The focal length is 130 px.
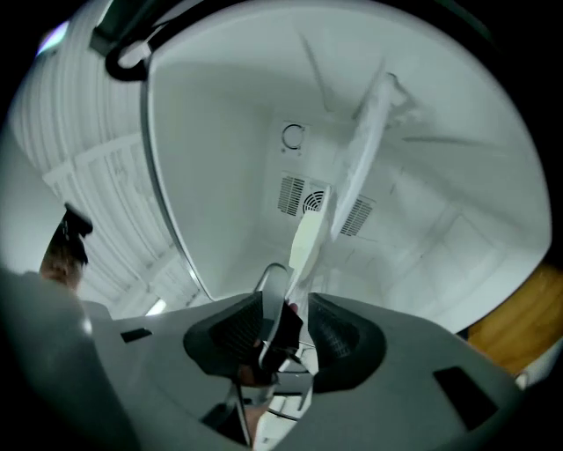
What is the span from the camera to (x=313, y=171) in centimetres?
25.0

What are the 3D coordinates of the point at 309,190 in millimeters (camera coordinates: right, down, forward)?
(56, -76, 273)

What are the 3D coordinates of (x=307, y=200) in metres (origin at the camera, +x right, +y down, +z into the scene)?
(0.055, -0.057, 0.285)

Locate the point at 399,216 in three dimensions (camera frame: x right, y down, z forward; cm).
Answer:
(25.6, -2.3, 23.5)

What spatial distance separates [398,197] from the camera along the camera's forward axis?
220 millimetres

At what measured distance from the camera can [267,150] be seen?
256 millimetres

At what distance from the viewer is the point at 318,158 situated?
23.5 cm

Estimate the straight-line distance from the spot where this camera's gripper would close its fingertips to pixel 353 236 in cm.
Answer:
26.0

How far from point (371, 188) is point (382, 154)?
0.069 m

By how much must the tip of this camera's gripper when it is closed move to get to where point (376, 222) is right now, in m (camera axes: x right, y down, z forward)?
(0.217, -0.063, 0.154)

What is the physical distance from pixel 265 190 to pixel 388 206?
0.277 meters

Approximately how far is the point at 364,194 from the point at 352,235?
10.2 centimetres

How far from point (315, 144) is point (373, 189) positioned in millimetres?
145

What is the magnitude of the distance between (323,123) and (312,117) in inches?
0.88

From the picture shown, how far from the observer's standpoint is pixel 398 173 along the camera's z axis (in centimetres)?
20.0

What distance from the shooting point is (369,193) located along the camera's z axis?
0.238 meters

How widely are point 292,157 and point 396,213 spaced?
0.825ft

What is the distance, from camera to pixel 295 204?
0.299 meters

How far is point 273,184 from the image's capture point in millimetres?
293

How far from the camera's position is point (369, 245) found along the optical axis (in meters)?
0.292
